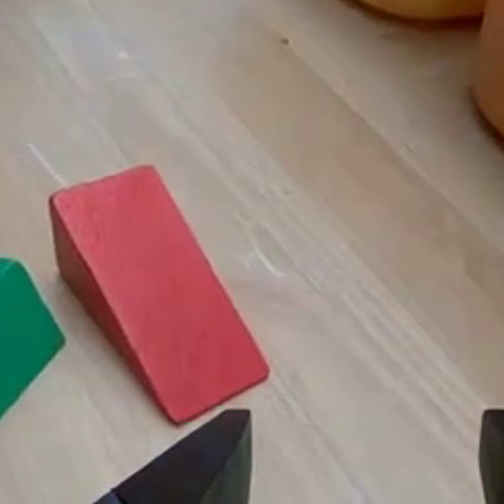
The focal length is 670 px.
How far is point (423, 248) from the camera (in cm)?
21.3
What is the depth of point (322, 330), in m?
0.184
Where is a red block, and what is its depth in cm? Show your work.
Position in the image: (132, 263)
Endpoints: (96, 323), (206, 259)
Size in the image = sqrt((206 - 96)**2 + (323 - 259)**2) = 127 px
True size ~ 3.2 cm
Depth = focal length * true size / size in the image = 670 * 3.2 / 127 = 16.9 cm
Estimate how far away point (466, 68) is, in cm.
29.8
